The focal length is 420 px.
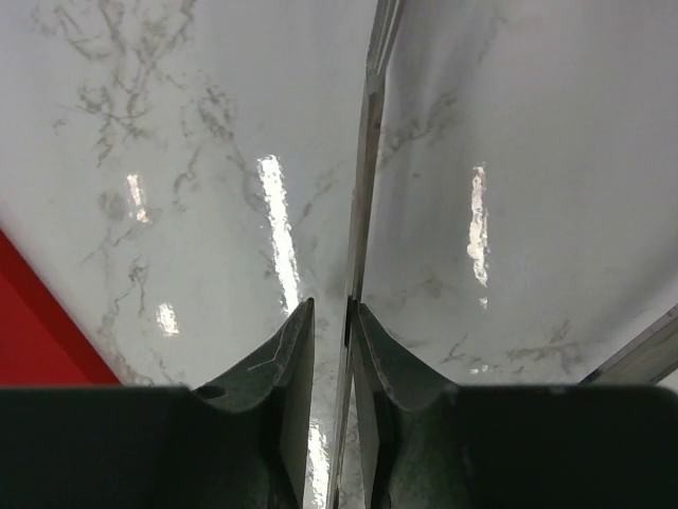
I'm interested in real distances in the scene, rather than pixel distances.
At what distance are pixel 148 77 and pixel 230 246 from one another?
0.069 meters

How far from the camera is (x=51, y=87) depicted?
0.529 feet

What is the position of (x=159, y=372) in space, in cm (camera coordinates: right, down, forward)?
(-8.3, 5.5, 19.3)

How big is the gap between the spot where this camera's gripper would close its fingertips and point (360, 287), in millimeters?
18

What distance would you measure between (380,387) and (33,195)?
180mm

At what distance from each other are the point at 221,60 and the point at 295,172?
0.046m

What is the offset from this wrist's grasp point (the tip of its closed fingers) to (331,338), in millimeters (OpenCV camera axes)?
(0, 13, 20)

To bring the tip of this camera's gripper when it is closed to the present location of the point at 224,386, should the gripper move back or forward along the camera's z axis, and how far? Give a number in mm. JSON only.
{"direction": "back", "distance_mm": 71}

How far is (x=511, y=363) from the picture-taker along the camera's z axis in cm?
15.6

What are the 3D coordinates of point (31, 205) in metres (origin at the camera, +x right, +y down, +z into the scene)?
(-0.134, -0.022, 0.180)

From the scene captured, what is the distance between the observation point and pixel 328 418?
0.594 ft

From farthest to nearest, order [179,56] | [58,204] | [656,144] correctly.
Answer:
1. [58,204]
2. [179,56]
3. [656,144]

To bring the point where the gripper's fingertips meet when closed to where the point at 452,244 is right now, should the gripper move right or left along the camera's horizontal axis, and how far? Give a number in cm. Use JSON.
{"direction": "right", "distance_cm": 4.3}

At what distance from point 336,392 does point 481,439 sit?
0.152m

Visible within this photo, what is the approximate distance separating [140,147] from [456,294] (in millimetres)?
134

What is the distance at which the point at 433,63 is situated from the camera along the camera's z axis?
131 millimetres

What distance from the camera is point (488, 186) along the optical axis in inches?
5.47

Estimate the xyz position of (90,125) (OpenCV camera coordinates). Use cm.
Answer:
(-9.8, -5.1, 16.3)

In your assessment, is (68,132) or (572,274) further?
(68,132)

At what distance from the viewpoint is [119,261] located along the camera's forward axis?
179mm

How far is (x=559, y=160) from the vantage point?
0.132 meters

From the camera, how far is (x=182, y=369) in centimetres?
19.0

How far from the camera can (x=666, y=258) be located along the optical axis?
0.440 feet

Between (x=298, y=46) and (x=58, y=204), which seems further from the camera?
(x=58, y=204)

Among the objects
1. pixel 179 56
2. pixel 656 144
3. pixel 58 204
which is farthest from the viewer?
pixel 58 204

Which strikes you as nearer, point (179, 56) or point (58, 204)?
point (179, 56)
